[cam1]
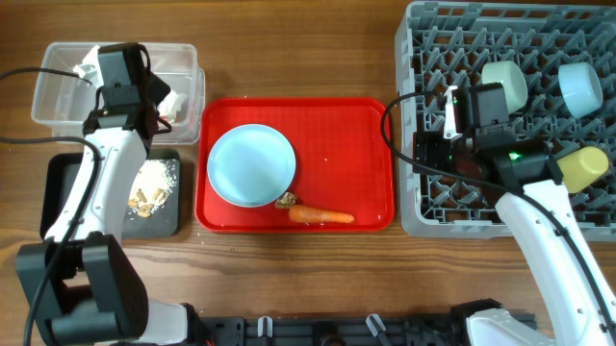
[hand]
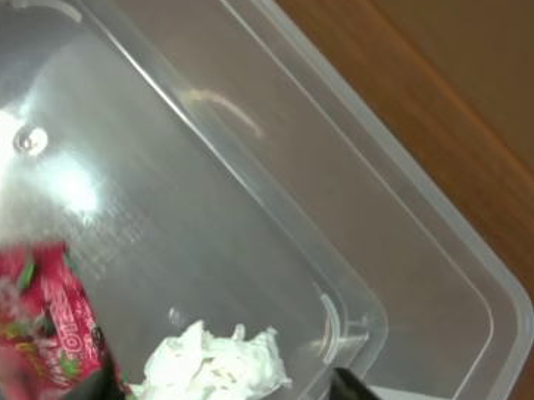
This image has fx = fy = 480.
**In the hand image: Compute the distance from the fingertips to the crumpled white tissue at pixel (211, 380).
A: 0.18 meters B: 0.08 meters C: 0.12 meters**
C

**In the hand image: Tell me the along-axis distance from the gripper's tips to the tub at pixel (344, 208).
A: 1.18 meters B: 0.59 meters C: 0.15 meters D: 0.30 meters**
C

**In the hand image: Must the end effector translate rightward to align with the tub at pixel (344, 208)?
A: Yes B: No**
A

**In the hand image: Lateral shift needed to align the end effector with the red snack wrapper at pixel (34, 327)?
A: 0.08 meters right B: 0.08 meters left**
B

